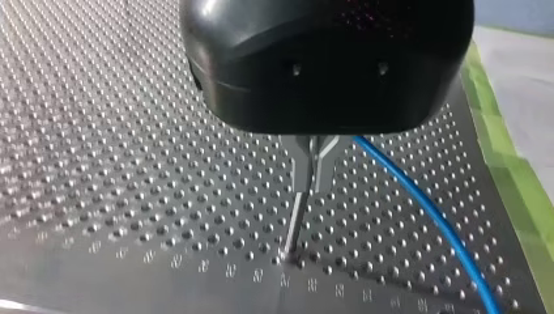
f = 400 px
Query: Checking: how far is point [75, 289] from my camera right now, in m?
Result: Approximately 0.263 m
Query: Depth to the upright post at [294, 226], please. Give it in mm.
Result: Approximately 280 mm
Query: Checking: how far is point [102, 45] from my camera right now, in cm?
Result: Approximately 51.9 cm
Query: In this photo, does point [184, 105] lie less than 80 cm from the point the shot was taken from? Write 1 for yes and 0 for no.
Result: 1
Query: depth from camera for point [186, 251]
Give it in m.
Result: Approximately 0.295 m
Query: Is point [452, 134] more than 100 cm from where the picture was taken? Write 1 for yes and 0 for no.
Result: 0
